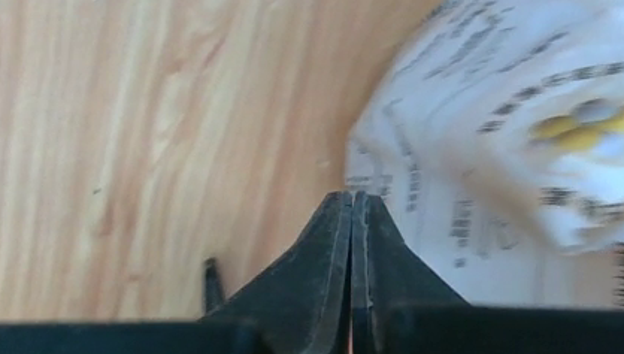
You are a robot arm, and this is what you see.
<question>Let me know whether the point at (66, 30) is farther from the camera than 20 inches. Answer yes or no.</question>
<answer>No</answer>
<question>please estimate depth for the point at (276, 38)
(in inches)</question>
<answer>11.0 inches</answer>
<question>ok so the point at (293, 84) and the point at (193, 339), which one is further away from the camera in this shot</question>
<answer>The point at (293, 84)</answer>
<question>How much distance lies between the point at (193, 339) and the point at (276, 38), point to point in inches?</question>
<answer>10.0 inches</answer>
<question>Let me know the depth of the point at (166, 50). (in inches)</question>
<answer>10.6 inches</answer>
